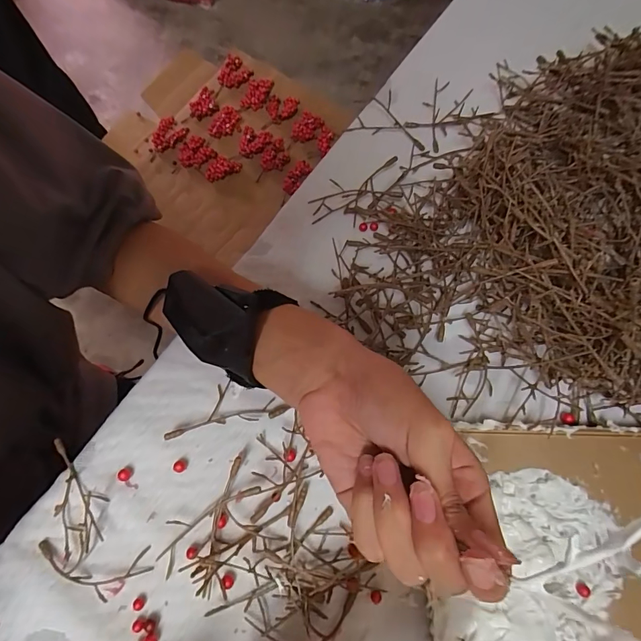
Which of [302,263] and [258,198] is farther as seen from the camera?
[258,198]

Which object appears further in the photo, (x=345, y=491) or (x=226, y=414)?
(x=226, y=414)

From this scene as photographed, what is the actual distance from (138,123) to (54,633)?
819 mm

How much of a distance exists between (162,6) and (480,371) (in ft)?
6.935

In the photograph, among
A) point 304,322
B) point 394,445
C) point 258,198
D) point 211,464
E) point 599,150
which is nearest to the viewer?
point 394,445

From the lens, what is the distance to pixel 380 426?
19.0 cm

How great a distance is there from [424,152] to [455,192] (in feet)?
0.189

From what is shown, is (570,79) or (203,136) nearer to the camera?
(570,79)

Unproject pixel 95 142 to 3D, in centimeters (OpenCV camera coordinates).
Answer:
(-17.7, -14.0, 31.4)

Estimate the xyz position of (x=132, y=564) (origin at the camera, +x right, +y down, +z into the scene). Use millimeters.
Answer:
(-124, 161, 264)

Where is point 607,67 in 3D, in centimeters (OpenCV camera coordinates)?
(25.0, -22.0, 34.7)

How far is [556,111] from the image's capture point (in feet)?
1.201

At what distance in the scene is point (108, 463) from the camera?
28.4 cm

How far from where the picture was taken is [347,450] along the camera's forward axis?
21.1 cm

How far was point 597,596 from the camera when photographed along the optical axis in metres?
0.257

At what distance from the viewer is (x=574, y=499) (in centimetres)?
27.7

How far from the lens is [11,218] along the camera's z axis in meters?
0.243

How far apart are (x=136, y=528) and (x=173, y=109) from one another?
756 mm

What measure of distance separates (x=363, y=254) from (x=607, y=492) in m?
0.250

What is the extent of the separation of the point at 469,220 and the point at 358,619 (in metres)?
0.307

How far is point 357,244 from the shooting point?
0.344m

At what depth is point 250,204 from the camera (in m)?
0.689

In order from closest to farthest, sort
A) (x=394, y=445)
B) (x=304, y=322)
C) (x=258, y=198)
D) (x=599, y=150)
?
(x=394, y=445)
(x=304, y=322)
(x=599, y=150)
(x=258, y=198)
